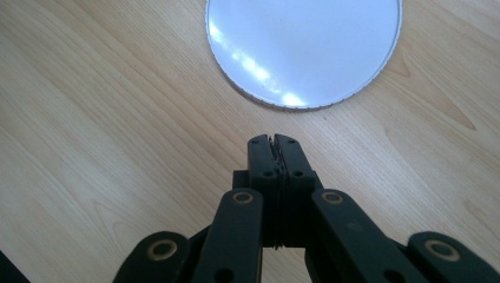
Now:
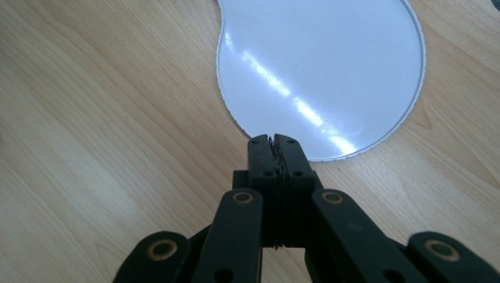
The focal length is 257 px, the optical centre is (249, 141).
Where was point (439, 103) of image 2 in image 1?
[416, 52]
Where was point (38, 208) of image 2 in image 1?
[34, 169]
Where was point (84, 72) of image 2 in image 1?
[77, 36]
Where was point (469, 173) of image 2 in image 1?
[446, 117]
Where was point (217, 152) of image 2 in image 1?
[208, 107]
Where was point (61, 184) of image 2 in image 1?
[57, 145]
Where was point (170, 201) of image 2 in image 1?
[164, 155]
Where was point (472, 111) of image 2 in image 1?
[446, 59]
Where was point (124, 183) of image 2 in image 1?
[119, 141]
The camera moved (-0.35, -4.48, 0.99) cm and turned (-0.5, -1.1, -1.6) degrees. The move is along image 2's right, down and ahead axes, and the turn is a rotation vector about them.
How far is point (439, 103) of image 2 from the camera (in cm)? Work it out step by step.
Same point in image 1: (416, 52)
Lens distortion: small
Corrected for the turn = (416, 52) rotated by (0.5, 1.1, 1.6) degrees = (426, 53)
Parallax in y = 53 - 103 = -50 px
Pixels from centre = 53 - 141 = -88 px
Depth = (focal length * move down - pixels from centre * move ahead) / parallax = (257 * (-4.48) - (-88) * 0.99) / (-50) = (-1151.36 - (-87.12)) / (-50) = -1064.24 / (-50) = 21.3 cm
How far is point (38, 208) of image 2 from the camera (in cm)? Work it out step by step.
Same point in image 1: (34, 169)
Lens distortion: small
Corrected for the turn = (34, 169) rotated by (0.5, 1.1, 1.6) degrees = (42, 160)
Parallax in y = 160 - 208 = -48 px
Pixels from centre = 160 - 141 = 19 px
Depth = (focal length * move down - pixels from centre * move ahead) / parallax = (257 * (-4.48) - 19 * 0.99) / (-48) = (-1151.36 - 18.81) / (-48) = -1170.17 / (-48) = 24.4 cm
